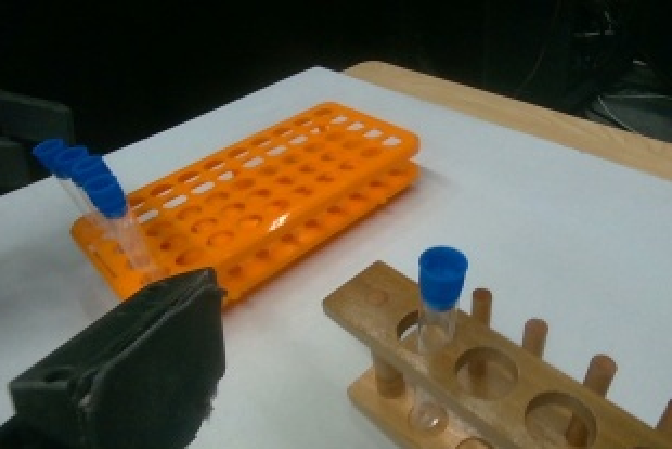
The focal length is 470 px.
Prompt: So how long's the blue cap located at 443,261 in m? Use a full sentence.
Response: The longest side of the blue cap located at 443,261 is approximately 0.021 metres.

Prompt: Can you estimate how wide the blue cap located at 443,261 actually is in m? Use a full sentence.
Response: From the image, the width of the blue cap located at 443,261 is estimated at 0.014 metres.

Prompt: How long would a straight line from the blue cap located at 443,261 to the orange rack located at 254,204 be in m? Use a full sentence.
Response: The real-world distance between the blue cap located at 443,261 and the orange rack located at 254,204 is approximately 0.211 metres.

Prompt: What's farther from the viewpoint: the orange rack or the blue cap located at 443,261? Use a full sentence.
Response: Between the orange rack and the blue cap located at 443,261, the object deeper in the scene is the orange rack.

